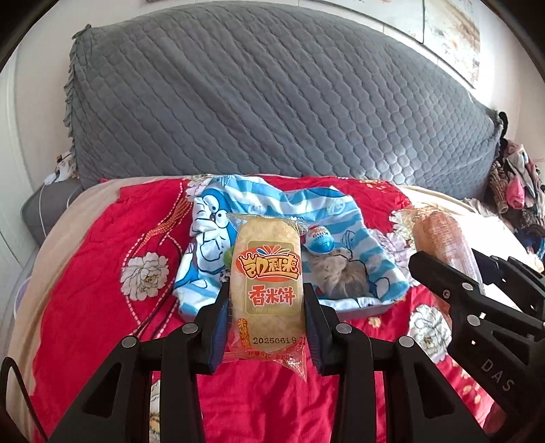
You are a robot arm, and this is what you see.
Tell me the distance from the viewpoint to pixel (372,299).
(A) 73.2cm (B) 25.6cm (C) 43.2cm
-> (B) 25.6cm
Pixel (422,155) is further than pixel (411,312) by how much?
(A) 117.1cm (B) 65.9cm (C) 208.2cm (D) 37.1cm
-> (D) 37.1cm
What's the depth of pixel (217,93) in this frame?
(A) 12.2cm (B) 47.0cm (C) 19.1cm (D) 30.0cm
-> (B) 47.0cm
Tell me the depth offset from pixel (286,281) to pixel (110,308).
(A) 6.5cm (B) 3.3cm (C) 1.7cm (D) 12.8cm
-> (D) 12.8cm
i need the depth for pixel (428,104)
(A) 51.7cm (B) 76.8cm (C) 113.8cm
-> (A) 51.7cm
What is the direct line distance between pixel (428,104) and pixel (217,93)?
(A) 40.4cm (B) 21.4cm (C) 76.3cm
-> (C) 76.3cm
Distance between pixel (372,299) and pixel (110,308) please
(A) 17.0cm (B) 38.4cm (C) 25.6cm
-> (B) 38.4cm
